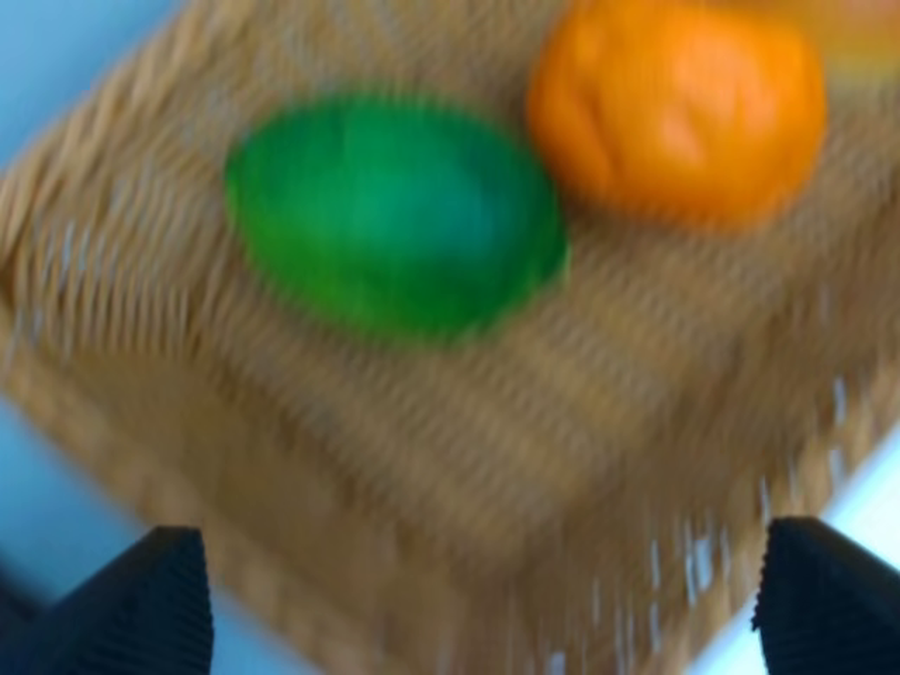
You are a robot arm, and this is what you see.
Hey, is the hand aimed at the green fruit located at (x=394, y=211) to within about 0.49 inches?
No
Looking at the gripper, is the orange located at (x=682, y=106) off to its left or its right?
Right
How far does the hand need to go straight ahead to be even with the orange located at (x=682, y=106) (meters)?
~0.073 meters
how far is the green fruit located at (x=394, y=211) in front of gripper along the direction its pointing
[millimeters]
~95 millimeters
